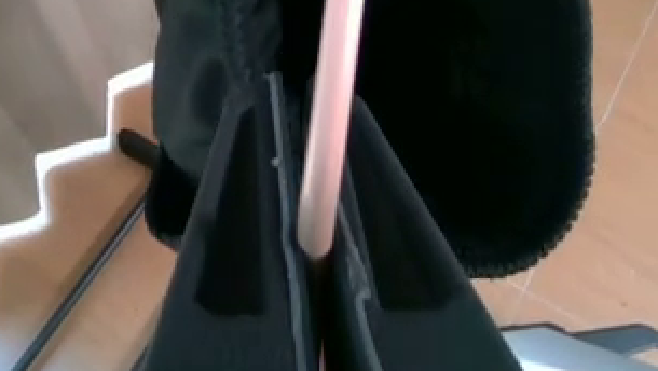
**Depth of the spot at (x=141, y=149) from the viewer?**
1244 millimetres from the camera.

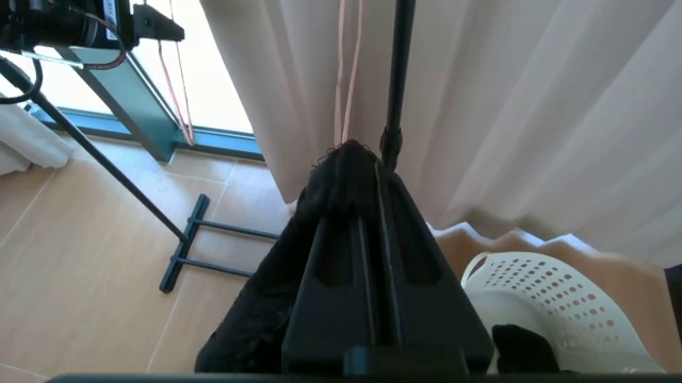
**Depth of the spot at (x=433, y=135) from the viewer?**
922 millimetres from the camera.

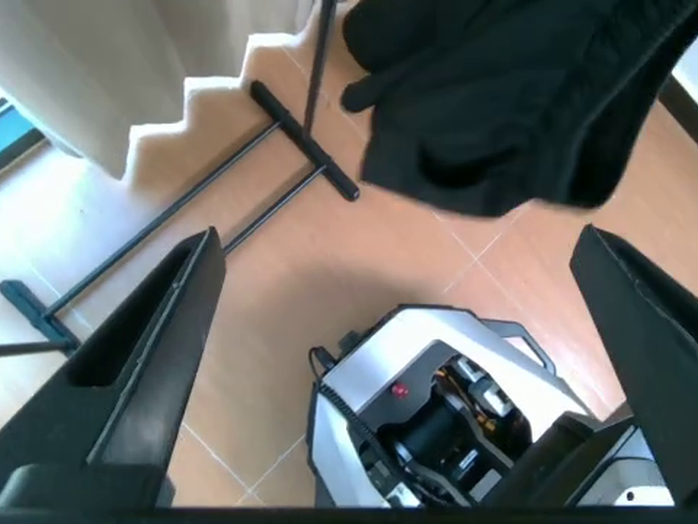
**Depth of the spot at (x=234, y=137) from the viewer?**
1213 millimetres from the camera.

